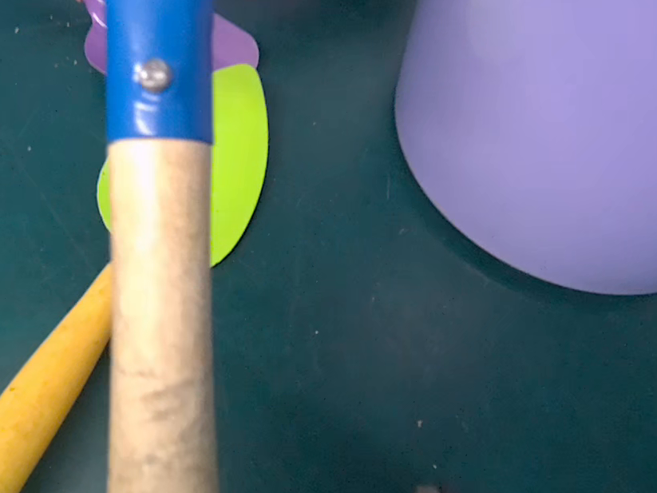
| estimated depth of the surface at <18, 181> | 10 inches |
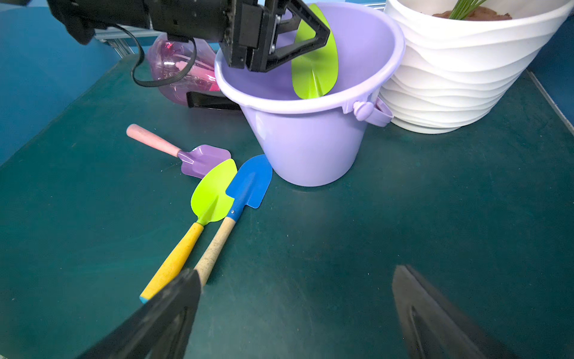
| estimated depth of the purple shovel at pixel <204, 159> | 15 inches |
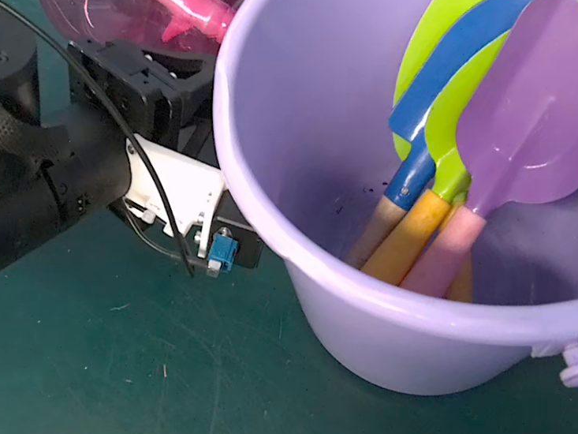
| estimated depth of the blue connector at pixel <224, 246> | 11 inches |
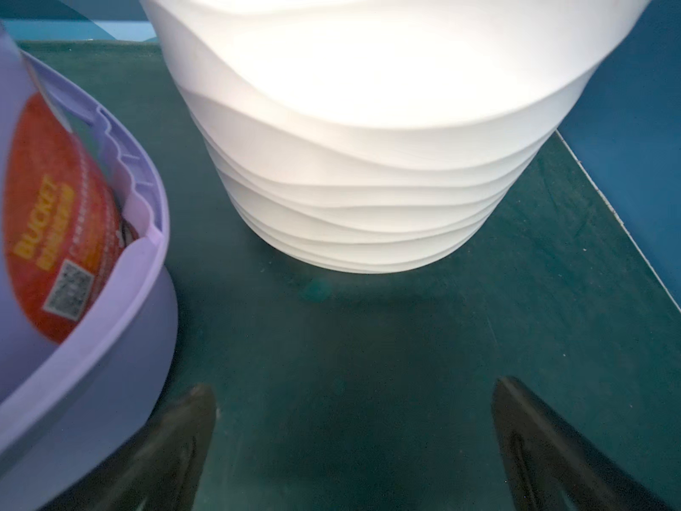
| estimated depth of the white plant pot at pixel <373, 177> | 4 inches |
